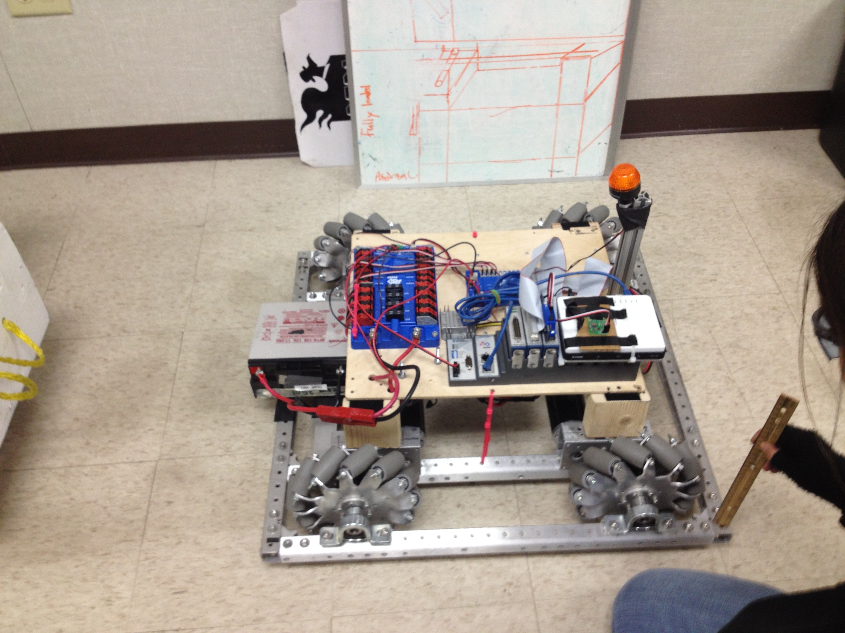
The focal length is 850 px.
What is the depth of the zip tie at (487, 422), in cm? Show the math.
Edges: (492, 389), (483, 464)
True size: about 11.8 cm
Size in the image = sqrt((492 - 483)^2 + (464 - 389)^2) = 76 px
Depth = focal length * true size / size in the image = 850 * 11.8 / 76 = 132.0 cm
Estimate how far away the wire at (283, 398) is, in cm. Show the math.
Edges: (252, 369), (314, 413)
True size: about 12.3 cm
Size in the image = sqrt((314 - 252)^2 + (413 - 369)^2) = 76 px
Depth = focal length * true size / size in the image = 850 * 12.3 / 76 = 137.6 cm
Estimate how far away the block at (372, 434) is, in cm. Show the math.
Edges: (343, 425), (401, 426)
True size: about 8.9 cm
Size in the image = sqrt((401 - 343)^2 + (426 - 425)^2) = 58 px
Depth = focal length * true size / size in the image = 850 * 8.9 / 58 = 130.4 cm
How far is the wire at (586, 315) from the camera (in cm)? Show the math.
Edges: (557, 319), (609, 315)
True size: about 7.6 cm
Size in the image = sqrt((609 - 557)^2 + (319 - 315)^2) = 52 px
Depth = focal length * true size / size in the image = 850 * 7.6 / 52 = 124.2 cm
